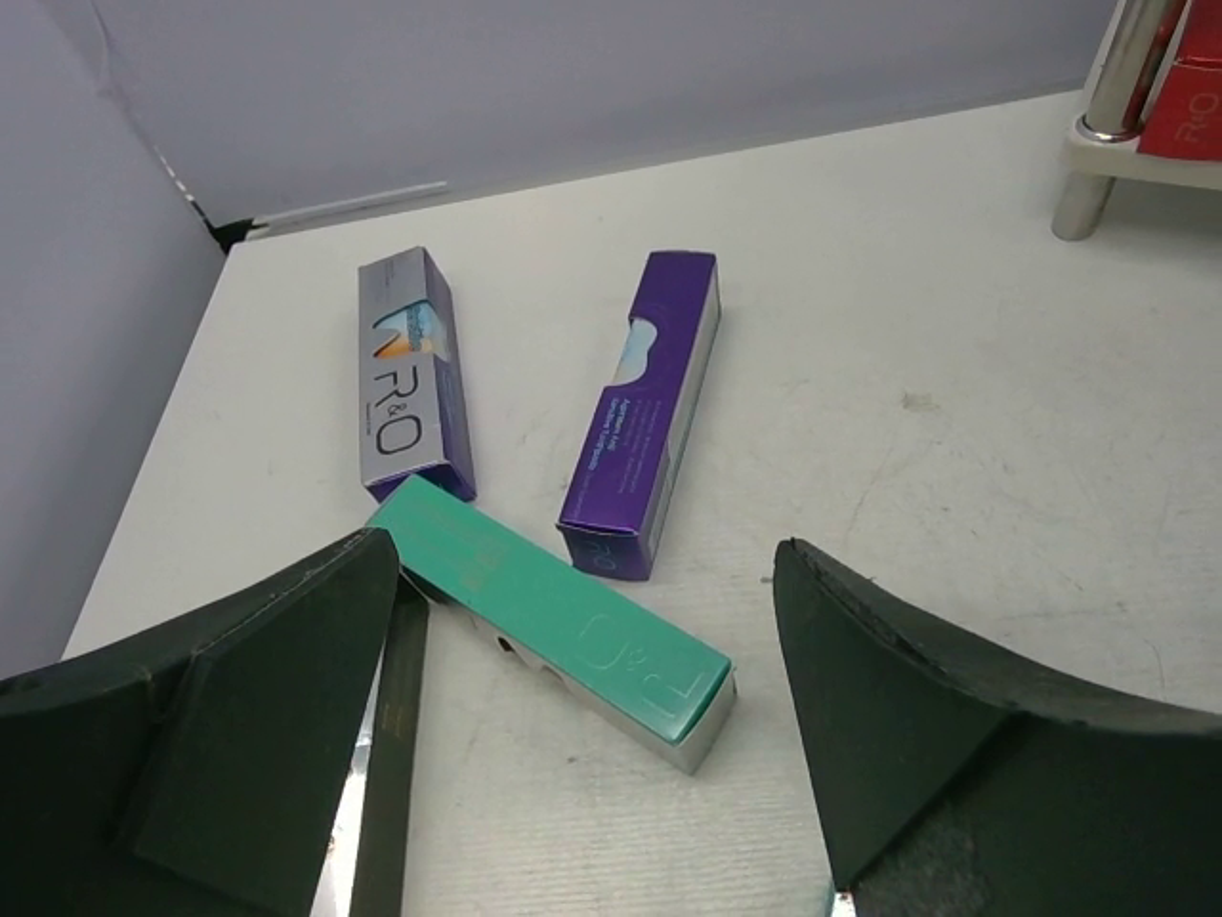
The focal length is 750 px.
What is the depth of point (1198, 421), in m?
0.360
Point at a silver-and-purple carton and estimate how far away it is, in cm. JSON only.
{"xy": [413, 405], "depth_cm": 41.3}
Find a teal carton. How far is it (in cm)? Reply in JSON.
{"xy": [659, 682], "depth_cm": 28.9}
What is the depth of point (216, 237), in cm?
66.9
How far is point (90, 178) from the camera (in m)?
0.534
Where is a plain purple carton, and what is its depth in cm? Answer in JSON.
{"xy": [617, 501], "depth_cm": 34.2}
